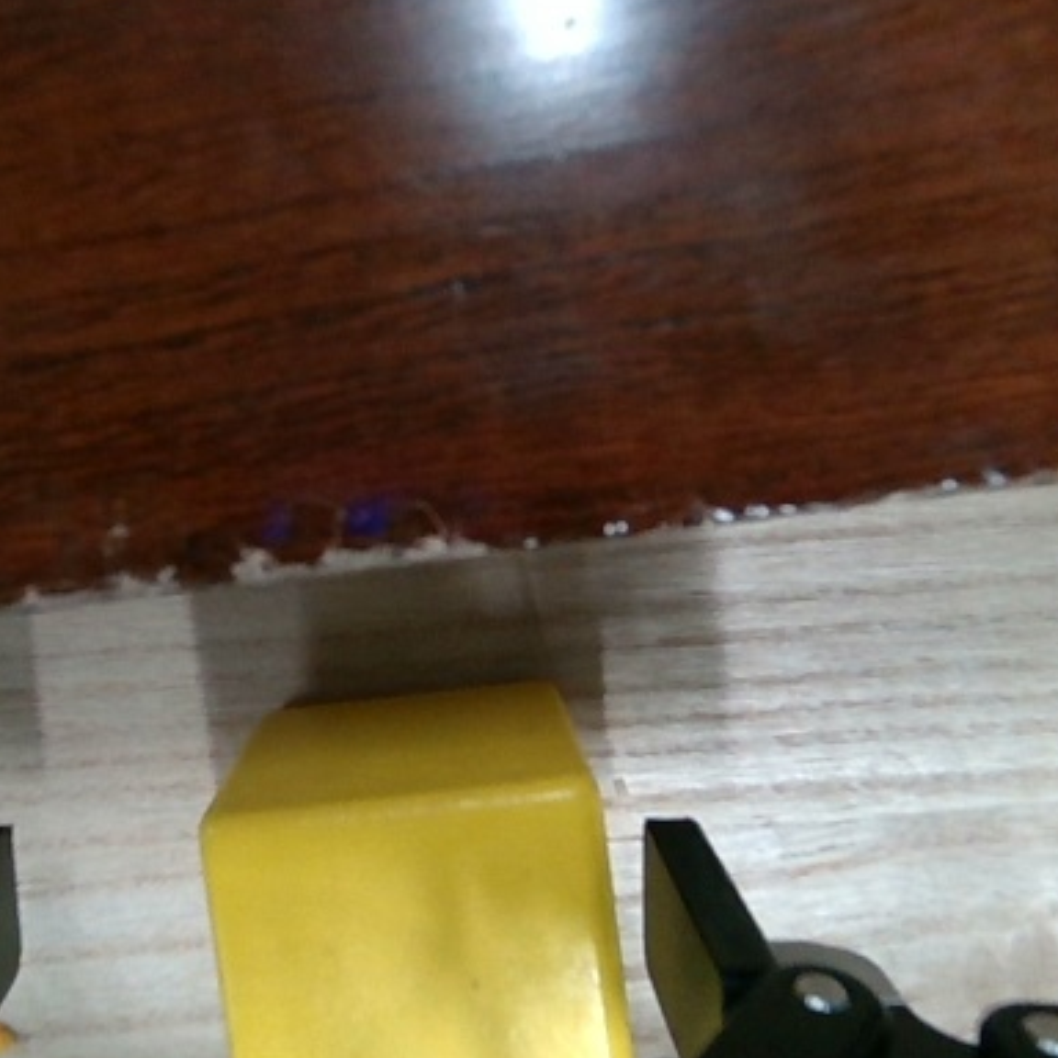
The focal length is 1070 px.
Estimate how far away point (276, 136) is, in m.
0.089
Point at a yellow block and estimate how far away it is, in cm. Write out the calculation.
Pixel: (403, 847)
Edges: (216, 937), (610, 889)
Apparent span = sqrt((610 - 216)^2 + (937 - 889)^2) = 397 px
Physical span ≈ 4.8 cm
Depth = focal length * physical span / apparent span = 1070 * 4.8 / 397 = 12.9 cm
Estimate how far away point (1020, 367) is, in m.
0.085
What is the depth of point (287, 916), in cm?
12.9
